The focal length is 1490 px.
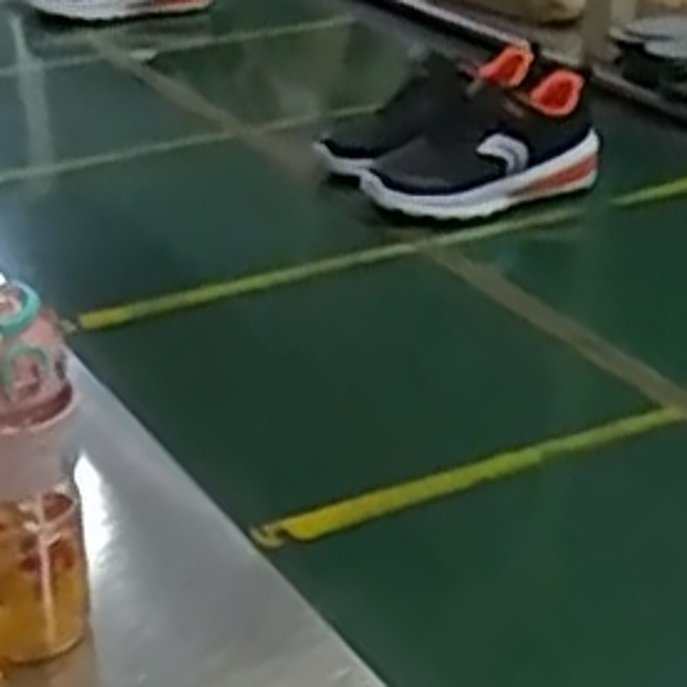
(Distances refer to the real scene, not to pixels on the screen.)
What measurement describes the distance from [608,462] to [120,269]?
61.5 centimetres

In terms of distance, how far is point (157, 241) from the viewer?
1451mm

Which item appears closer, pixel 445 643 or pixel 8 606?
pixel 8 606

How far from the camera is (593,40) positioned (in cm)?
166.6

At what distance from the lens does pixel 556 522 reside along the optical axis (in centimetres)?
91.7

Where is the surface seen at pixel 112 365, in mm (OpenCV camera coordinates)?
(-182, 17, 1168)

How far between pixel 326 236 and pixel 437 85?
0.175m

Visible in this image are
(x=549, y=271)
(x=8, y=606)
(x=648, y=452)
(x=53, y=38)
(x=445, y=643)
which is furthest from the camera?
(x=53, y=38)

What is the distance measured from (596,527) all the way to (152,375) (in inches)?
16.18

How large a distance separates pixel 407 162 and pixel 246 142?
205 mm

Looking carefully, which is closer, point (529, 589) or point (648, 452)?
point (529, 589)

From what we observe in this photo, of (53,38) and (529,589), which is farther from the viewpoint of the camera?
(53,38)

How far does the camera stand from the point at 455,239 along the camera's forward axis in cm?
133.2

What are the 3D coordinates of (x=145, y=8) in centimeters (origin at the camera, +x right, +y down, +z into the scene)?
(-25.4, -42.4, 192.6)

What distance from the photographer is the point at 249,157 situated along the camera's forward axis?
1.477m

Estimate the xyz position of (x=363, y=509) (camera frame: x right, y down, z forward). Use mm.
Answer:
(12, 104, 935)

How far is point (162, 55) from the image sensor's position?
6.285 ft

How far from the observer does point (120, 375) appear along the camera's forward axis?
1.168m

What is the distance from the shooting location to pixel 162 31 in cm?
194.2

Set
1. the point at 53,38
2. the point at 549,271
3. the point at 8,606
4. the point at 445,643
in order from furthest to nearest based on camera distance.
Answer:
the point at 53,38, the point at 549,271, the point at 445,643, the point at 8,606

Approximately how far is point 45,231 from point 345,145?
0.297m

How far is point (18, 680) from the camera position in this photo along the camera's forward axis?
0.766 m

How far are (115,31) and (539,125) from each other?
2.476ft
